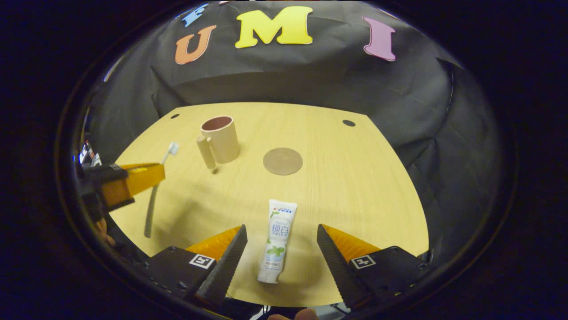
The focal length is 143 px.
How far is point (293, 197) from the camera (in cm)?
24.6
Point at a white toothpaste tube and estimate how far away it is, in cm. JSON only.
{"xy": [277, 240], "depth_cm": 16.9}
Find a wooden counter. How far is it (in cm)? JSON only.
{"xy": [356, 187], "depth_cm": 26.9}
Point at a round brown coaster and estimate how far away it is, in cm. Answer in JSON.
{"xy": [283, 161], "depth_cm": 31.2}
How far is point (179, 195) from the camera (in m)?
0.223
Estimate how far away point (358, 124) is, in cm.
49.9
